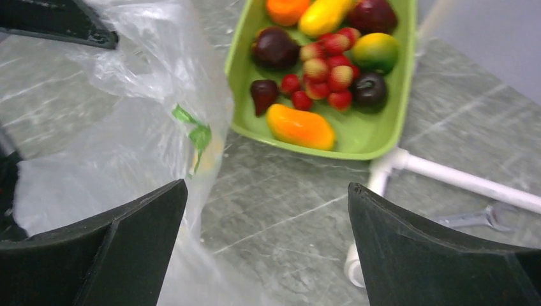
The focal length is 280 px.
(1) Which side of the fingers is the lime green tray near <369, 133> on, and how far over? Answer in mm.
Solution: Close to 164 mm right.
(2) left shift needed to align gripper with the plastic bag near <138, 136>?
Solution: Yes.
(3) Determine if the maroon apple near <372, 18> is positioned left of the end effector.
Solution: No.
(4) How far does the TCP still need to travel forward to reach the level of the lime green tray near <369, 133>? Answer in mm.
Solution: 246 mm along the approach axis.
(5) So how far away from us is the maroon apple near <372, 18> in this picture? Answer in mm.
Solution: Depth: 476 mm.
